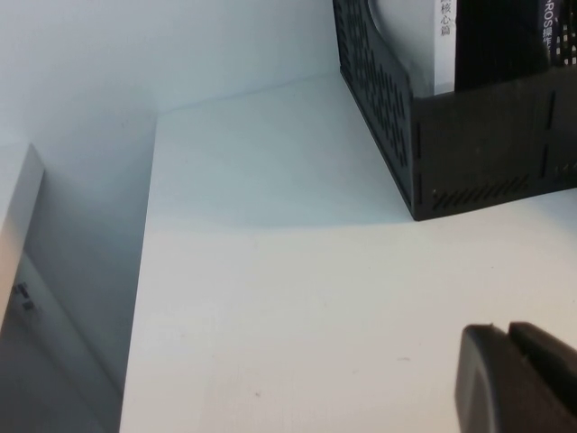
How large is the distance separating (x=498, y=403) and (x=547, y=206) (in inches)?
12.88

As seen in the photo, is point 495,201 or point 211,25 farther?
point 211,25

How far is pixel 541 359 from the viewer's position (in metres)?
0.09

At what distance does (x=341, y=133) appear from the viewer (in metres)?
0.48

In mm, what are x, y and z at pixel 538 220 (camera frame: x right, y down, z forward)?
(166, -5, 361)

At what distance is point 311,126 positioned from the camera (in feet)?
1.63

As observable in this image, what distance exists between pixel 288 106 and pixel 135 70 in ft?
0.48

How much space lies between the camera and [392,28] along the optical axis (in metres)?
0.44

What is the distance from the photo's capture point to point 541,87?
12.96 inches

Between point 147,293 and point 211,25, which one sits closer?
point 147,293

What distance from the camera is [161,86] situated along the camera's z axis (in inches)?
20.73

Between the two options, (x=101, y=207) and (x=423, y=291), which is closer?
(x=423, y=291)

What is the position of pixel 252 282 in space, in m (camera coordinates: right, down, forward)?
(-0.021, 0.035, 0.354)

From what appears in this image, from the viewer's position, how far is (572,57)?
0.44 meters

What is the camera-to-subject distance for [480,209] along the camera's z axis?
0.38 m

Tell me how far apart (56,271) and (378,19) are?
43.5 cm

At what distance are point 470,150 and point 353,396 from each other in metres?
0.17

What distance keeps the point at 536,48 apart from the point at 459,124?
13.1 cm

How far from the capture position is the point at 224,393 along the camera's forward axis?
293 mm

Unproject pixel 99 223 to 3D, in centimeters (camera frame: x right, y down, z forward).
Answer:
(-20.3, -0.6, 60.0)

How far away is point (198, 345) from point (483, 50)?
337 millimetres
